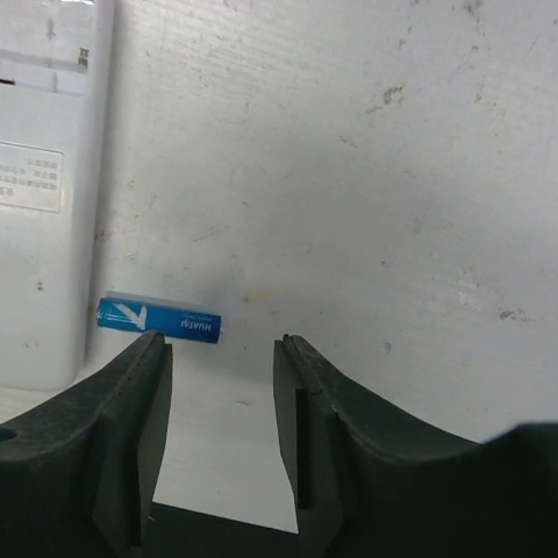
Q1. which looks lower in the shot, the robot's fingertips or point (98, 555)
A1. Point (98, 555)

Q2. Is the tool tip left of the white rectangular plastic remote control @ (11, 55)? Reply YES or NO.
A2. NO

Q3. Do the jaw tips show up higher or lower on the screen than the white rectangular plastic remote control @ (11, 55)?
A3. Lower

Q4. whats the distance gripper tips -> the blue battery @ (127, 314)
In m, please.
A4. About 0.043 meters

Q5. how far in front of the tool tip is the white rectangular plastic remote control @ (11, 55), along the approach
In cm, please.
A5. About 6.8 centimeters

